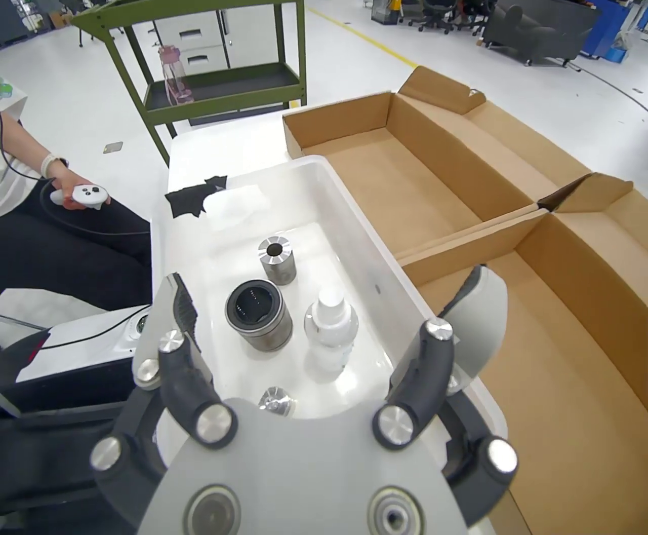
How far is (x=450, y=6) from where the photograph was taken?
2.643m

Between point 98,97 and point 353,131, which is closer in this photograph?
point 353,131

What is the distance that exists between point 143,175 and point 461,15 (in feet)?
13.509

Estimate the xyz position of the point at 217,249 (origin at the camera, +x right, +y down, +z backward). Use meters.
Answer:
(-0.130, -0.011, -0.317)

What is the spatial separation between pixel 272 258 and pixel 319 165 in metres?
0.116

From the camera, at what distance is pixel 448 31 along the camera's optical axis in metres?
2.825

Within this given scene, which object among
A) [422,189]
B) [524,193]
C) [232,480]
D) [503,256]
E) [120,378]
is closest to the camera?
[232,480]

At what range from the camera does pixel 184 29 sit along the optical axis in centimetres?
132.9

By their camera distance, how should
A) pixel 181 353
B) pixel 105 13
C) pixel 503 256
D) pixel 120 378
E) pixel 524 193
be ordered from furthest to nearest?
pixel 105 13
pixel 120 378
pixel 503 256
pixel 524 193
pixel 181 353

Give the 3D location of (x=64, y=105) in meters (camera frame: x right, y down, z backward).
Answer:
(-2.375, -1.450, -2.069)

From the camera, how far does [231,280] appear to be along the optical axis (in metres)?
0.301

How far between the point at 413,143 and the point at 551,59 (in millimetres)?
3596

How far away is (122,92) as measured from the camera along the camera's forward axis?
214.3 centimetres

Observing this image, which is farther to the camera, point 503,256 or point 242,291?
point 503,256

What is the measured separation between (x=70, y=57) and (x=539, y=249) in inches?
210.21

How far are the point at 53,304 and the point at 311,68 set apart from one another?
2.568 m

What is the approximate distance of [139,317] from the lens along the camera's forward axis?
525 millimetres

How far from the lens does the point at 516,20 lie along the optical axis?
2.031 metres

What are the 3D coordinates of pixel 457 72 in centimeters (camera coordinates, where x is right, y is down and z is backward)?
(127.7, -167.5, -204.3)

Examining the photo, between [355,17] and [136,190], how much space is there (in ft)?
13.111

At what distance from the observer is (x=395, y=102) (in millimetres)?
424

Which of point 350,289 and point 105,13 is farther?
point 105,13

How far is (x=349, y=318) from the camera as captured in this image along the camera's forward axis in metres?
0.155
